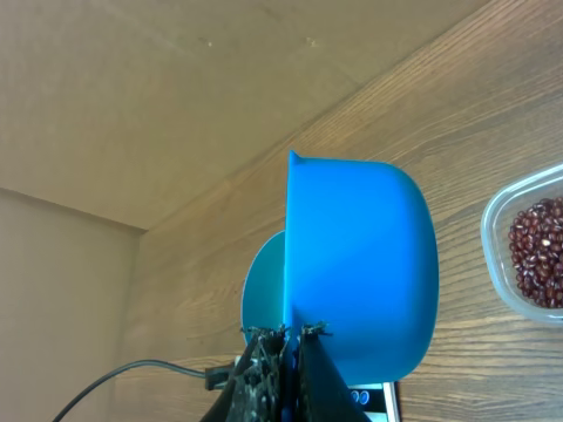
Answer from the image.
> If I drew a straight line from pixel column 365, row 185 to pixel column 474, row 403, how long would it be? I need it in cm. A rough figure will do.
34 cm
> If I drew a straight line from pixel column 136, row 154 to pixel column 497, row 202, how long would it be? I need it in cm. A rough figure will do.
67 cm
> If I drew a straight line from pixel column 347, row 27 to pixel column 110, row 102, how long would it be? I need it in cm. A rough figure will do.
40 cm
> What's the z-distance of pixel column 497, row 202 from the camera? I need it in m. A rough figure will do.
0.31 m
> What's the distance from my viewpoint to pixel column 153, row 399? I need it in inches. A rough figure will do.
32 in
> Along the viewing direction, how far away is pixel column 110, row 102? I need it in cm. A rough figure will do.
64 cm
